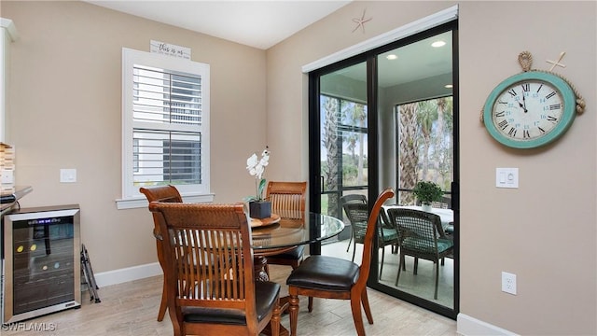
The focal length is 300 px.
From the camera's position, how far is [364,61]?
301 centimetres

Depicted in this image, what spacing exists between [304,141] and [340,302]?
1845 mm

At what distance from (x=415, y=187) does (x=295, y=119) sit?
170cm

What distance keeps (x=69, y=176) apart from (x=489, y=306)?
370 cm

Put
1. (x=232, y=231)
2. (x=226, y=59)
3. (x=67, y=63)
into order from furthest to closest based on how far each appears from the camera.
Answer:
(x=226, y=59), (x=67, y=63), (x=232, y=231)

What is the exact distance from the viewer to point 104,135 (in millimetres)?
3078

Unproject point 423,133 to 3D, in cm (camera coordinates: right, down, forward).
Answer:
(109, -30, 262)

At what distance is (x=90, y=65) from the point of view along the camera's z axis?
2996mm

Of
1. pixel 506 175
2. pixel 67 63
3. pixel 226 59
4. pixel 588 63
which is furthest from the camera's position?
pixel 226 59

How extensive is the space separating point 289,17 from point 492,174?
2547mm

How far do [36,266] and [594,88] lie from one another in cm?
401

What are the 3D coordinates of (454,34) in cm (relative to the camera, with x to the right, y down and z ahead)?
(118, -101, 228)

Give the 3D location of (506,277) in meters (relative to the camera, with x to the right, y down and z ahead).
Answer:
(1.35, 0.71, 1.94)

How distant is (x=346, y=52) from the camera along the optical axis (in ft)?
10.0

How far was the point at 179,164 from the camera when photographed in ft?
11.6

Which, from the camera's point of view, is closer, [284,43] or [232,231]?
[232,231]

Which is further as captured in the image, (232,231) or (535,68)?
(535,68)

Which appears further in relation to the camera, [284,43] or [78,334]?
[284,43]

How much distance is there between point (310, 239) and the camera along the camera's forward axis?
1828mm

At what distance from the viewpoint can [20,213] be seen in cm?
237

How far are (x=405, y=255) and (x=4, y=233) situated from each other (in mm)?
3274

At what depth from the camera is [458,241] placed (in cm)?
228

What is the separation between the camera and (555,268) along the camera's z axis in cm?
175
